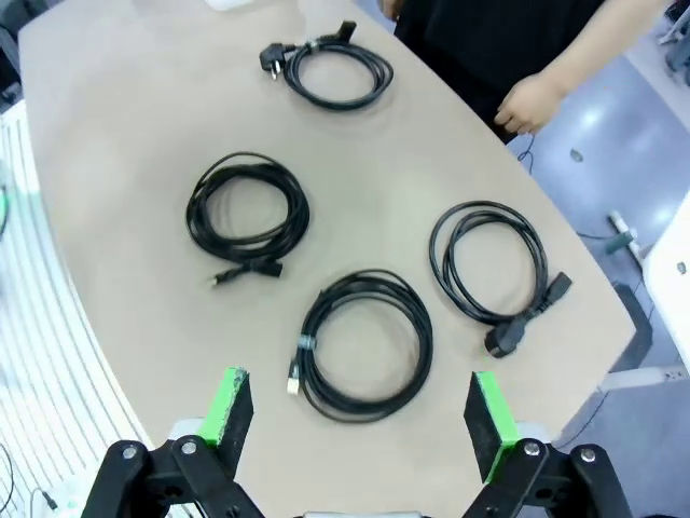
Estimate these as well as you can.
| farther from viewpoint pixel (x=122, y=186) vs pixel (x=390, y=502) | Pixel (x=122, y=186). |
| farther from viewpoint pixel (x=406, y=199) vs pixel (x=635, y=109) | Pixel (x=635, y=109). |
| farther from viewpoint pixel (x=598, y=319) vs pixel (x=408, y=96) | Pixel (x=408, y=96). |
| Distance (pixel (x=502, y=161), pixel (x=390, y=502)) | 46.5 cm. |
| estimated depth of pixel (x=502, y=161) | 51.6 cm. |
| pixel (x=598, y=319) distance from pixel (x=408, y=96) | 42.0 cm. |
